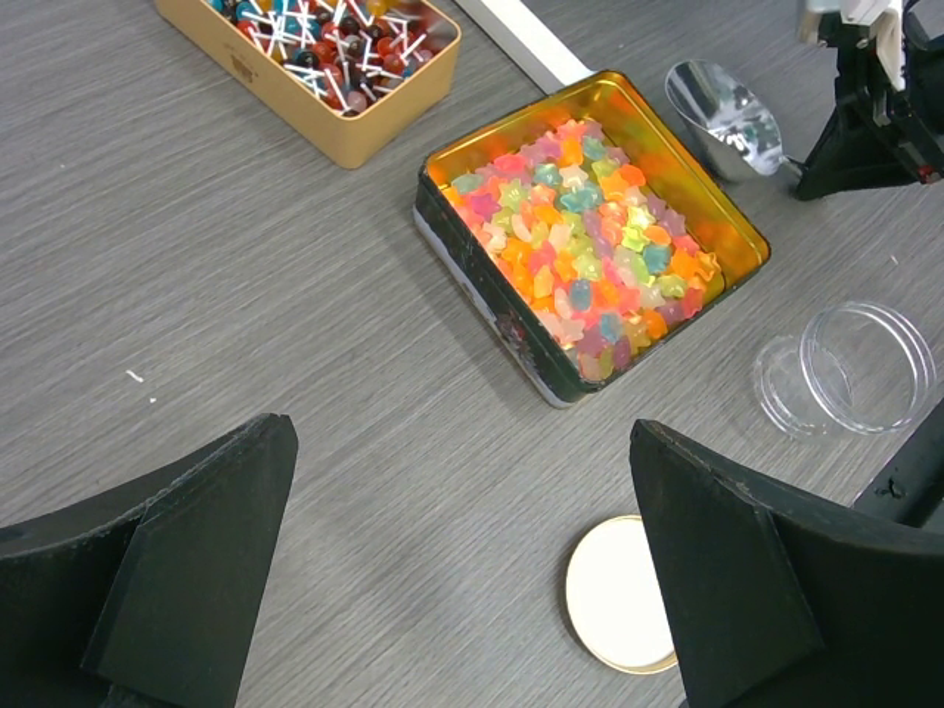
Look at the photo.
How big is the silver scoop along its longest side, in m? Return JSON. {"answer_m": 0.104}
Measure the silver scoop at pixel x=735, y=129 to the gold tin at pixel x=348, y=140, straight line. Report lengths in m. Return JSON. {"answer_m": 0.272}
How far from the camera would you say the gold tin at pixel x=348, y=140 is, in m? Return JSON. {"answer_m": 0.360}
